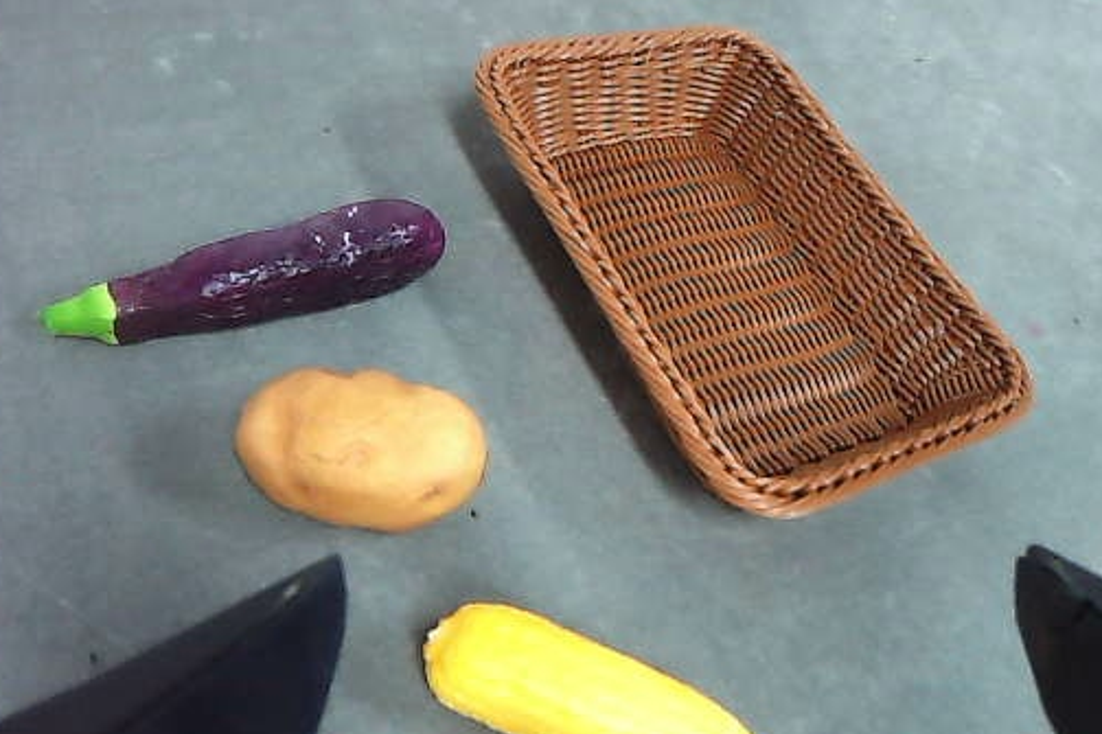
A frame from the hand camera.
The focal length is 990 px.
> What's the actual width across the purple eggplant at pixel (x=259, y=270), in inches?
Best guess: 1.5 inches.
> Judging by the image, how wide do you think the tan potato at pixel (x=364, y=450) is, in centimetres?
Approximately 6.1 centimetres.
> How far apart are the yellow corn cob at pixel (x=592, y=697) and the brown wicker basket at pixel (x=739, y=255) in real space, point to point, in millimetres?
Roughly 288 millimetres.
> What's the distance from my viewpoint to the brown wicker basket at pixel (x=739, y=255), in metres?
I'd estimate 0.572 metres.
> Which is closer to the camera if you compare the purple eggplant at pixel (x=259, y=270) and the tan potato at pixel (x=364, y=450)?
The tan potato is nearer.
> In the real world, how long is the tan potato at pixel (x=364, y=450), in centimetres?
9.4 centimetres end to end.
